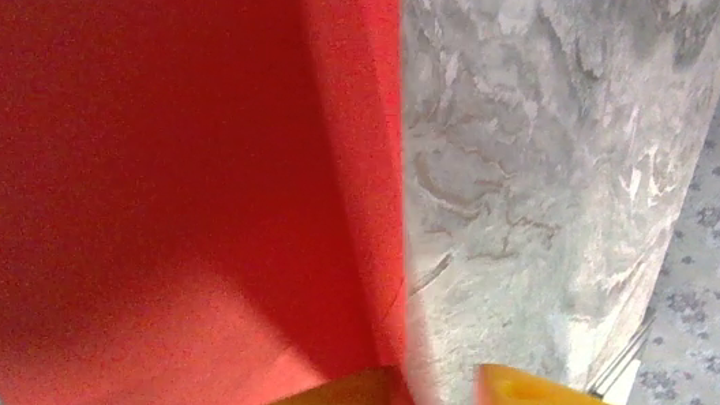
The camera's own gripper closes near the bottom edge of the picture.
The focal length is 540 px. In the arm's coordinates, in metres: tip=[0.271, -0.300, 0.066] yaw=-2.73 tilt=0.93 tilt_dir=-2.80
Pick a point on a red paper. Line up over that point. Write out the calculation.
Red paper: pixel (192, 218)
Where the gripper would land: (256, 286)
Gap right in the image: about -0.010 m
Gap up in the image: about 0.022 m
Image right, in the arm's axes = (cos(yaw), sin(yaw)) = (cos(-2.73), sin(-2.73)) = (-0.916, -0.400)
Image up, in the arm's axes = (-sin(yaw), cos(yaw)) = (0.400, -0.916)
Move = gap right * image right + gap up * image up = -0.010 * (-0.916, -0.400) + 0.022 * (0.400, -0.916) = (0.018, -0.016) m
New position = tip + move = (0.271, -0.300) + (0.018, -0.016) = (0.289, -0.316) m
Length of the move = sqrt(0.018^2 + (-0.016)^2) = 0.024 m
Lined up before moving (within 0.02 m)? 0.024 >= 0.02, so no
